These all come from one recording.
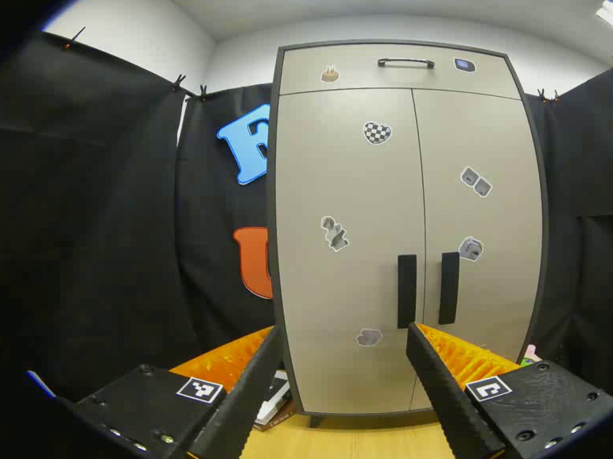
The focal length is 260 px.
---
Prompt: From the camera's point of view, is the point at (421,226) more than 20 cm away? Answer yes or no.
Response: yes

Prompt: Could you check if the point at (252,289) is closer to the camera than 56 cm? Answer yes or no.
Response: no

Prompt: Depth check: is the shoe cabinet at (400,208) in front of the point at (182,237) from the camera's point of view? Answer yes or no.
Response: yes

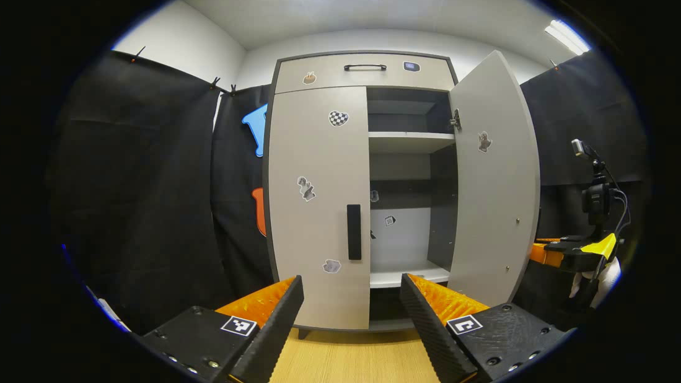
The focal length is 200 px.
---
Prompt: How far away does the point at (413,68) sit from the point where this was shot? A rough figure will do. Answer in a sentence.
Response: It's about 41 cm away.

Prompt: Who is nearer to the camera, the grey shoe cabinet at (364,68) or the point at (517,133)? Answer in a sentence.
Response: It looks like the point at (517,133) is nearer.

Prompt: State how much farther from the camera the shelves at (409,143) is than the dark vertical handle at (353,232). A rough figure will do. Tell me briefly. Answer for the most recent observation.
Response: Around 7 cm deeper.

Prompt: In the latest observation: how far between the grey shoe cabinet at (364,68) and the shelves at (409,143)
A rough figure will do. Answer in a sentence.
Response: I'd say 25 cm.

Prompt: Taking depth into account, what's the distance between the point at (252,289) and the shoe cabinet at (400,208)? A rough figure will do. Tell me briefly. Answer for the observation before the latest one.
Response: roughly 66 cm

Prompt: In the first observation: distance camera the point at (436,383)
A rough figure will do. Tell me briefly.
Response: 8 cm or so.

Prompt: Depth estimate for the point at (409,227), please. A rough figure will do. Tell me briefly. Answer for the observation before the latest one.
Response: Close to 36 cm.

